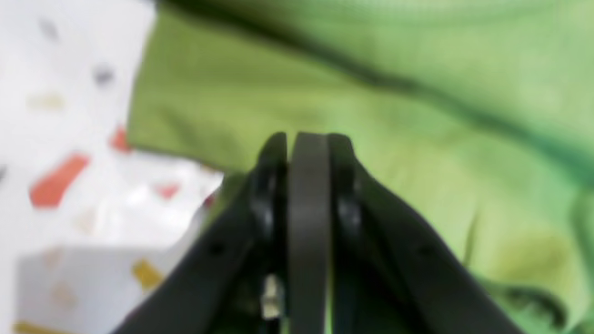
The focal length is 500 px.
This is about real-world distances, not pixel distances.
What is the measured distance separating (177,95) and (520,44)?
103 mm

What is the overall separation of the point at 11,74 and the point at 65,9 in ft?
0.080

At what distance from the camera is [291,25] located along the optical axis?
0.483ft

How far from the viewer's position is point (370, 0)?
0.466 feet

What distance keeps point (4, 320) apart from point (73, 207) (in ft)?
0.118

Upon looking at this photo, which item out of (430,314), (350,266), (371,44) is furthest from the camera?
(371,44)

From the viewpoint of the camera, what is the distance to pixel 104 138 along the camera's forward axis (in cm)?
15.1

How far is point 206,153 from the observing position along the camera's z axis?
150 millimetres

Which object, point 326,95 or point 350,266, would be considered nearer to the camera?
point 350,266

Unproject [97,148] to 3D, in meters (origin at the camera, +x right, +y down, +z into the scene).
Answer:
(-0.058, -0.005, 0.150)

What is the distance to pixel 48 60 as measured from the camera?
151mm

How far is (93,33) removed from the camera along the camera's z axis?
0.506 ft

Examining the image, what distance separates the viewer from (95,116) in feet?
0.495

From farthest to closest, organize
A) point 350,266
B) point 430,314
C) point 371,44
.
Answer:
point 371,44, point 350,266, point 430,314

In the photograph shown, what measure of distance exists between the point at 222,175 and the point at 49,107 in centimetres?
5.2

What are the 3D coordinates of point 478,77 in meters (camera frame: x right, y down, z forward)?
(0.054, -0.026, 0.148)

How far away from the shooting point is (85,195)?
147mm

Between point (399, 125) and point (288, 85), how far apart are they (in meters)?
0.035

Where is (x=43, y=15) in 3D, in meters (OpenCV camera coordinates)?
(-0.073, -0.043, 0.152)

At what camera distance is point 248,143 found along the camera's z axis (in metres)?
0.148

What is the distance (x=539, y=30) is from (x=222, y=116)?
98mm

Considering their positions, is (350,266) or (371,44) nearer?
(350,266)
